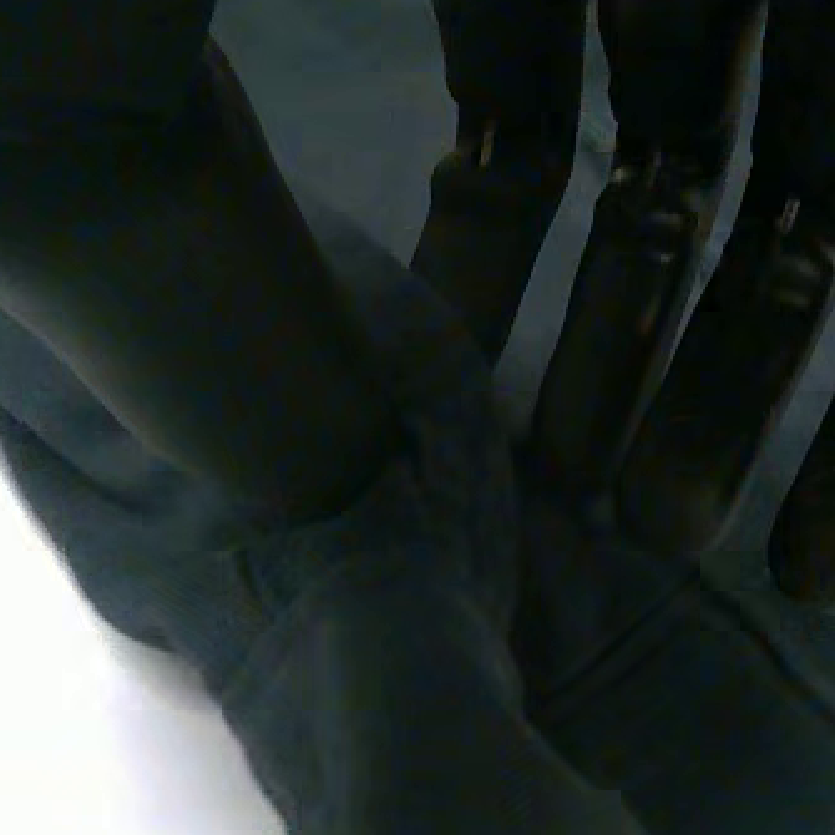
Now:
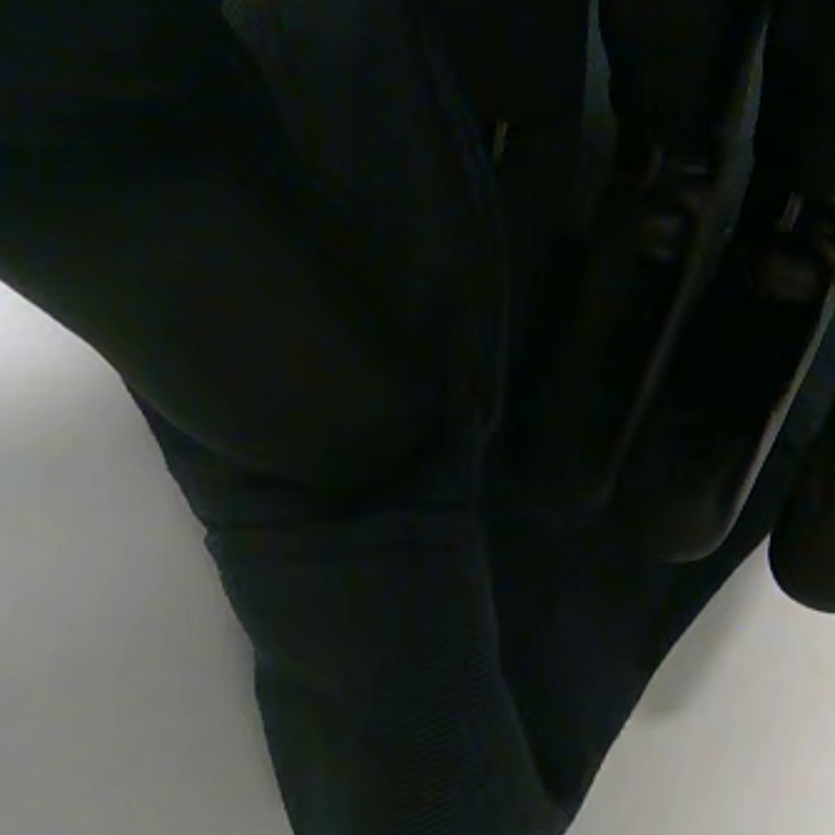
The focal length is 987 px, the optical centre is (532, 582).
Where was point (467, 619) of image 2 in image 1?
moved
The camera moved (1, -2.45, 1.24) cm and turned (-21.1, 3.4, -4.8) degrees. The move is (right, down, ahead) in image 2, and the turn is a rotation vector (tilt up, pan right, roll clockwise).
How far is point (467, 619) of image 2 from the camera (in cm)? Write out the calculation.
In image 1: it moved, so can't triangulate
Depth ≈ 10.2 cm
